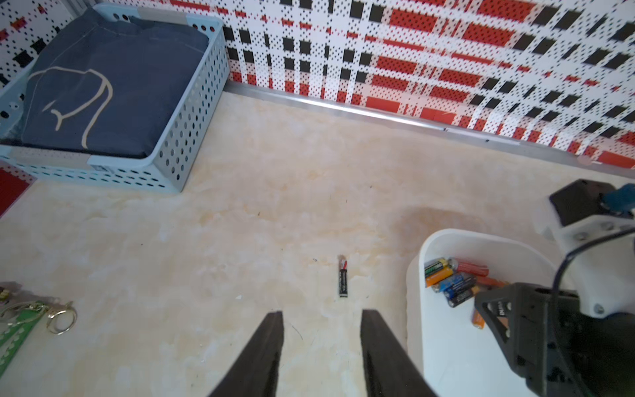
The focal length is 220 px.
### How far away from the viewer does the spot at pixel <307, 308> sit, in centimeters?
Approximately 26.9 centimeters.

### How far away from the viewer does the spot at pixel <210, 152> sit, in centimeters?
Approximately 36.1 centimeters.

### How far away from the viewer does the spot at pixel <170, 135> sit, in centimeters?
Approximately 28.1 centimeters.

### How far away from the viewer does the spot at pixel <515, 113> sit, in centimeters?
Approximately 44.4 centimeters.

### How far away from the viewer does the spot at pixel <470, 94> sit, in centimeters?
Approximately 42.8 centimeters.

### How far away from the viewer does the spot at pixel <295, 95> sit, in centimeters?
Approximately 46.9 centimeters.

